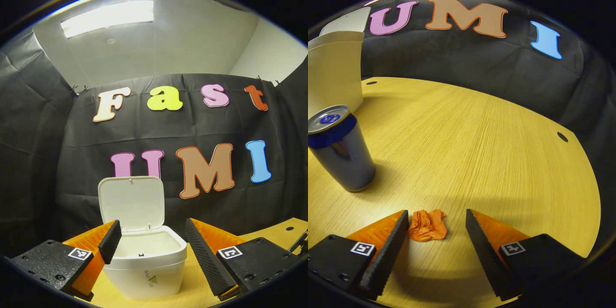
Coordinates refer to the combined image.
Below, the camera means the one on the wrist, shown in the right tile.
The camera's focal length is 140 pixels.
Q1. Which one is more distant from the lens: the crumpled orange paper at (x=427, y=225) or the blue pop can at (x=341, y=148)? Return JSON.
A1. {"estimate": "crumpled orange paper"}

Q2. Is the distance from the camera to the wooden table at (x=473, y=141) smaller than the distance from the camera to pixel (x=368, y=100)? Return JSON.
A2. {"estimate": true}

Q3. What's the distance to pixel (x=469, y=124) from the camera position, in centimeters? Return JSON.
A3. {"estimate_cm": 33.5}

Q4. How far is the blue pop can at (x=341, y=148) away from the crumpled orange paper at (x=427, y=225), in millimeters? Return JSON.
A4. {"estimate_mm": 129}

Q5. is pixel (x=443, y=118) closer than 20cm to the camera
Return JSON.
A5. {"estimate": false}

